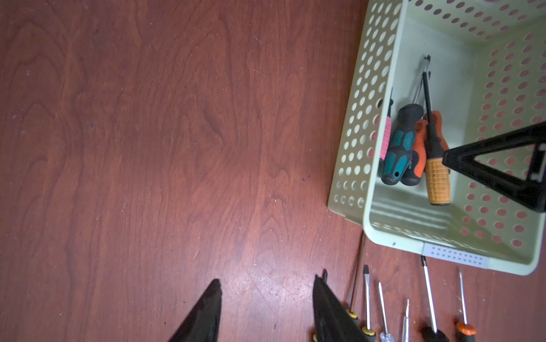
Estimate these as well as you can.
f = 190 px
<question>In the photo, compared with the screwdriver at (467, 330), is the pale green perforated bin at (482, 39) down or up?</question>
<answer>Up.</answer>
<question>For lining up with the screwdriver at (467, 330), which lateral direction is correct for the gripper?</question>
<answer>Right.</answer>
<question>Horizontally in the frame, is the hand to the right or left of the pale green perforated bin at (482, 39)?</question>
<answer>Left.</answer>
